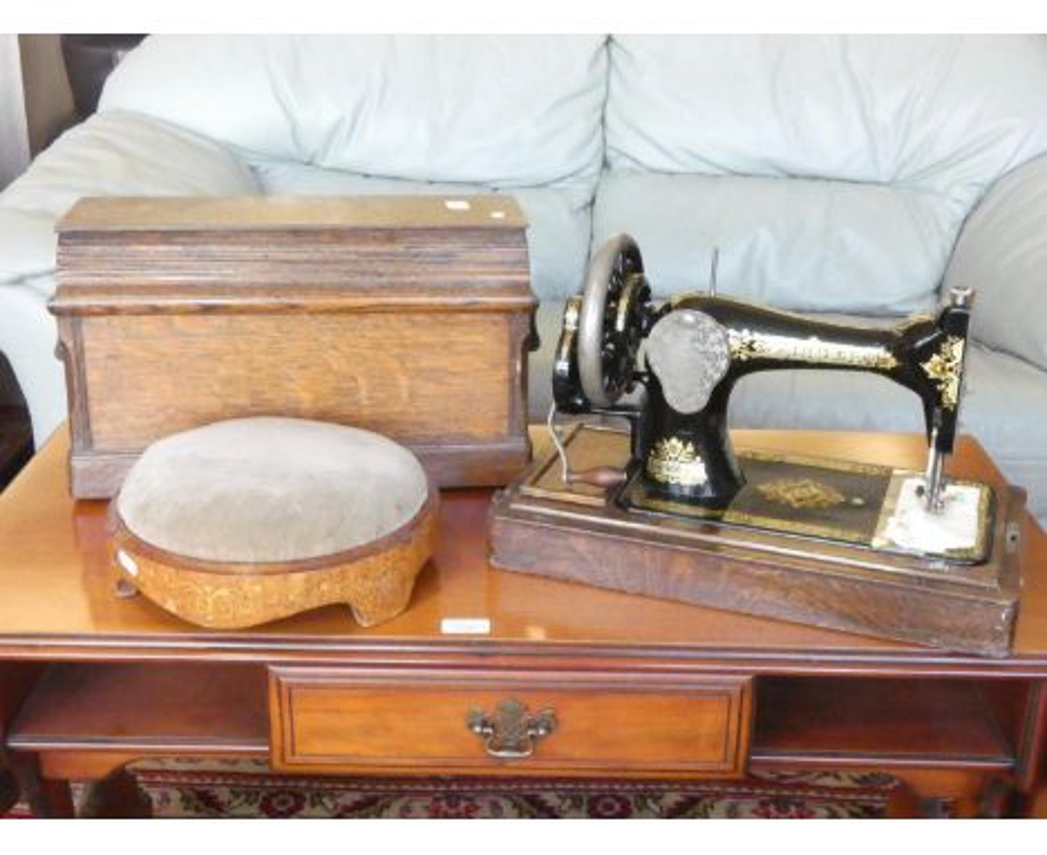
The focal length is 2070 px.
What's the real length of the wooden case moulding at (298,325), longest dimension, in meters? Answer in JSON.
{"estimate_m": 0.4}
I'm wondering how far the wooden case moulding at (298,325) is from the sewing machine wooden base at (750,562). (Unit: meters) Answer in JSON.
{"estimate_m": 0.5}
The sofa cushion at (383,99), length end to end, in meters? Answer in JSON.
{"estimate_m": 0.7}
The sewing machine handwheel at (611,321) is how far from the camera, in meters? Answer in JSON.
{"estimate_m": 1.7}
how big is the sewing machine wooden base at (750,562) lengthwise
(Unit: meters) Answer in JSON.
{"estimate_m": 0.4}
